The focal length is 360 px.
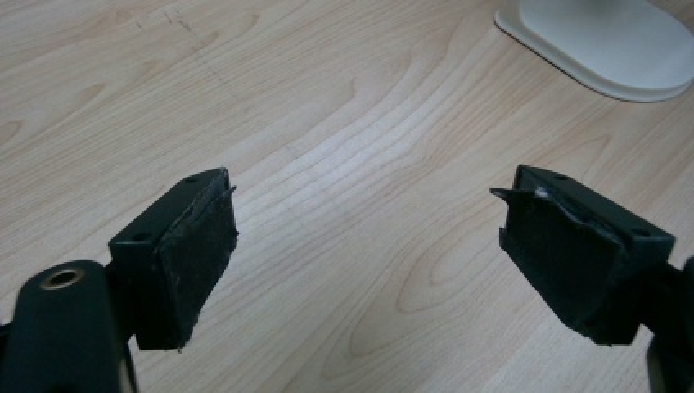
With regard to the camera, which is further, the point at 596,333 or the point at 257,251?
the point at 257,251

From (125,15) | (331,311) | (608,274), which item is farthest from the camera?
(125,15)

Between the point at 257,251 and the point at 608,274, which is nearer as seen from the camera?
the point at 608,274

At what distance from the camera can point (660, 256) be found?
66 millimetres

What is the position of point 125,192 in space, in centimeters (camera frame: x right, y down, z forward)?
(-12.2, -0.2, 19.3)

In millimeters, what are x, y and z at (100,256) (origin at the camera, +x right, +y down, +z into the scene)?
(-123, 30, 176)

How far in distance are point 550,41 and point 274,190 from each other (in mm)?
215

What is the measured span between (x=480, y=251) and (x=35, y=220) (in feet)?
0.76

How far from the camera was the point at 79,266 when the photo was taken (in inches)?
2.76

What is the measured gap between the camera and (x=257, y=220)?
189 millimetres

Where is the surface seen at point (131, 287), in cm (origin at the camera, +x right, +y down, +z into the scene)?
(-4.2, 1.8, 7.0)

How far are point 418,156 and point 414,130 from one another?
0.064ft

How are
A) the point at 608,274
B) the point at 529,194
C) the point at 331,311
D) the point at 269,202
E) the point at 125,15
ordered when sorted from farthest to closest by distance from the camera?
the point at 125,15 → the point at 269,202 → the point at 331,311 → the point at 529,194 → the point at 608,274

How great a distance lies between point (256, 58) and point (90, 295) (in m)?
0.21

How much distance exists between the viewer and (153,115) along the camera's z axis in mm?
218

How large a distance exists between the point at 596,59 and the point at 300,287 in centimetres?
24.5

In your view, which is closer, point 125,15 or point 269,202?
point 269,202

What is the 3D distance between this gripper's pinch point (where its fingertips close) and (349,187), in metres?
0.09

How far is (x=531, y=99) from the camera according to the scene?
9.23 inches

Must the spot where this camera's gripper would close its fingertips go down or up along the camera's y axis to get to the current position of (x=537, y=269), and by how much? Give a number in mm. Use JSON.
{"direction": "down", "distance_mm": 23}

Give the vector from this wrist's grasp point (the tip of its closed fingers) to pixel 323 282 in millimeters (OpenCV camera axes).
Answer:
(-16, 47, 67)

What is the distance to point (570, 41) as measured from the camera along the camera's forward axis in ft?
0.81

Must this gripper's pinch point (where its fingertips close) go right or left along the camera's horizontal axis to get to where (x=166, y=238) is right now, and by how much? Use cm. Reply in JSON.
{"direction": "left", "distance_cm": 4.1}

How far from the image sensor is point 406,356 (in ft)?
0.53

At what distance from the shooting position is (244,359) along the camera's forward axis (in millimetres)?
157

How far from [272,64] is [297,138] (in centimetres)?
6.5

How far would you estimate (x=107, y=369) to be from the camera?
0.159 feet
